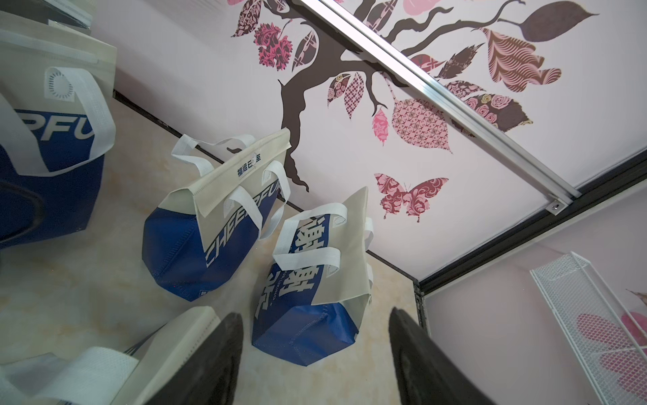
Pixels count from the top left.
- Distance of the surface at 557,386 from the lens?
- 410 mm or so.
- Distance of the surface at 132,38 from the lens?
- 526 mm or so.
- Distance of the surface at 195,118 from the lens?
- 605 mm or so.
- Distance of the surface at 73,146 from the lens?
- 278 mm or so.
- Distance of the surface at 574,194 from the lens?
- 492 mm or so.
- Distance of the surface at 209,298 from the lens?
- 406 mm or so.
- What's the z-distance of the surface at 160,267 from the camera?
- It's roughly 335 mm from the lens.
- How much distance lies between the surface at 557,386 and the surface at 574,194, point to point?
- ~355 mm
